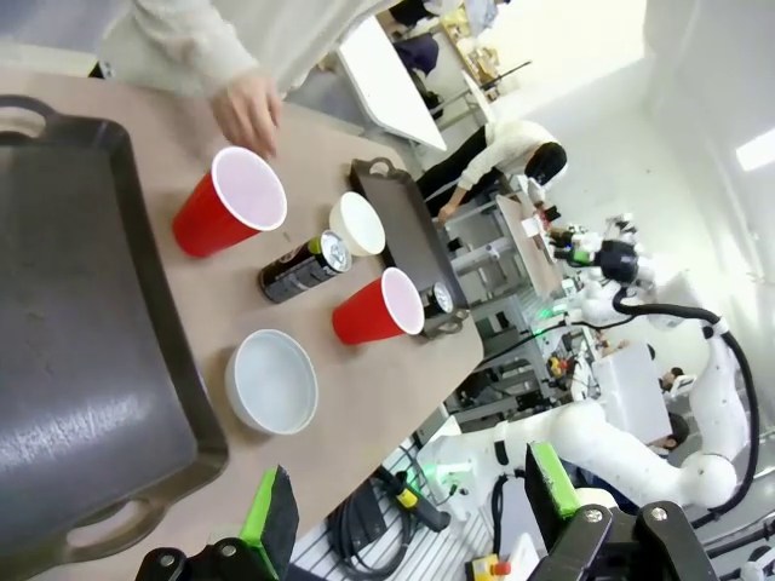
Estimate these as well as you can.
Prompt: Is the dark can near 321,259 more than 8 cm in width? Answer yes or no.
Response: no

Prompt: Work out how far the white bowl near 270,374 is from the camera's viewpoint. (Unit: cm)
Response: roughly 47.8 cm

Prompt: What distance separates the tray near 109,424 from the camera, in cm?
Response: roughly 29.9 cm

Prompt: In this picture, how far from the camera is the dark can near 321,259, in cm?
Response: roughly 47.3 cm

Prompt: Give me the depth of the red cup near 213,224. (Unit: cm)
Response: roughly 38.5 cm

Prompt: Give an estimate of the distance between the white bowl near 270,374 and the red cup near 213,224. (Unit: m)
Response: roughly 0.182 m

